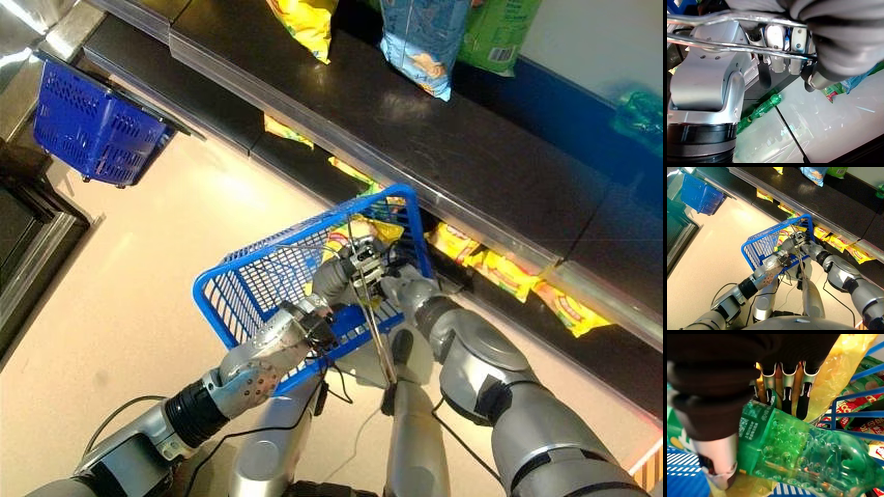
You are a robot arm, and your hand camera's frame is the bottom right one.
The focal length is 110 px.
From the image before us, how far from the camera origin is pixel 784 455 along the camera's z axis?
0.269ft

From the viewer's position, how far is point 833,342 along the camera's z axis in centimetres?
6.5

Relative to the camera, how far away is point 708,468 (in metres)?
0.066

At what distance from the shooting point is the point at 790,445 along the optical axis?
0.084 meters

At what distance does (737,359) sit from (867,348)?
0.142 meters

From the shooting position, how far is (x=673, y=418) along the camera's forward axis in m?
0.081

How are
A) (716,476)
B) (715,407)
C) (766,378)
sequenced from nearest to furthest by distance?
1. (715,407)
2. (716,476)
3. (766,378)

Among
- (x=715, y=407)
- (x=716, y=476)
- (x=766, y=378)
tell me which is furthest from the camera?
(x=766, y=378)

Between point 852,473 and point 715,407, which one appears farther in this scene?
point 852,473

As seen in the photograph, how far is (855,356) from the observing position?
11.6 cm

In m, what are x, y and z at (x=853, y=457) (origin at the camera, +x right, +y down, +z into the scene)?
(0.063, 0.027, 0.081)

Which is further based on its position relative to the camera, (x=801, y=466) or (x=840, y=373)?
(x=840, y=373)

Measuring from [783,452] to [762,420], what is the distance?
0.029 meters

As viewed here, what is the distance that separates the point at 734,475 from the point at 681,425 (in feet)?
0.177

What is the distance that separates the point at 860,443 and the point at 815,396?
0.229 ft

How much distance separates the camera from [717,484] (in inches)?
2.95

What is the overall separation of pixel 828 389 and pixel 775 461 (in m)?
0.108

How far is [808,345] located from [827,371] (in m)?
0.073

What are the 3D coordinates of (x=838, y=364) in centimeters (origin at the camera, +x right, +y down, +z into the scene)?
(7.6, -6.2, 12.0)

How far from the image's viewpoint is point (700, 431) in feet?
0.179

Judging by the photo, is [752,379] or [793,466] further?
[793,466]

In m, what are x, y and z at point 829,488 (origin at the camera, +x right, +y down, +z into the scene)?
(0.045, 0.051, 0.081)

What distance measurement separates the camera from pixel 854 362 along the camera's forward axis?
0.390ft
